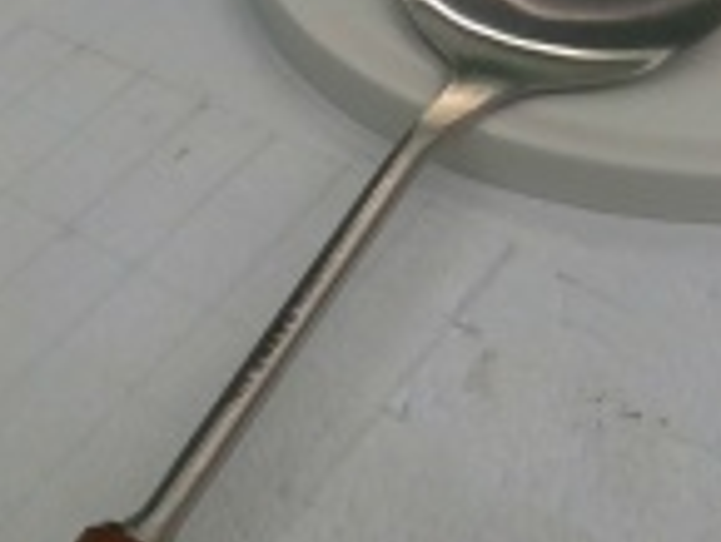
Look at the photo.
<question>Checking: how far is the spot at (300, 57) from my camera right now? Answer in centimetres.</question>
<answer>It's roughly 25.6 cm from the lens.</answer>
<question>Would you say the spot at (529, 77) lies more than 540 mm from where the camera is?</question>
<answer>no</answer>
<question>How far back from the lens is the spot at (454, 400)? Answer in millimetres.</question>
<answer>Depth: 200 mm.</answer>
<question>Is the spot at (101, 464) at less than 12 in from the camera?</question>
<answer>yes</answer>
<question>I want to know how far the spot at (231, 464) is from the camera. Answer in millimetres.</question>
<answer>It's about 189 mm away.</answer>
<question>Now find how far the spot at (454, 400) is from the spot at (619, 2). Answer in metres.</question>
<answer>0.093 m or so.</answer>
